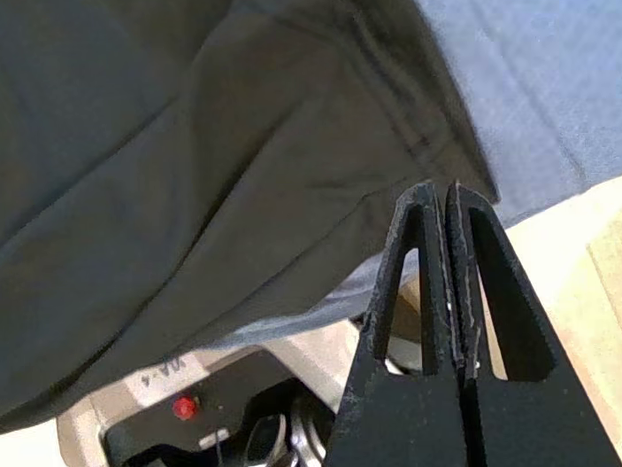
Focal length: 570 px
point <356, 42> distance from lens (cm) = 21
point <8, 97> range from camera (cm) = 26
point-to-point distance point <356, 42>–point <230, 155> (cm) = 7
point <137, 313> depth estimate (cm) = 30
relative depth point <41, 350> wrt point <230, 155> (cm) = 9
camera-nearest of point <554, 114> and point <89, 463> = point <554, 114>
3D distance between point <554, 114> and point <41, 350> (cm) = 29
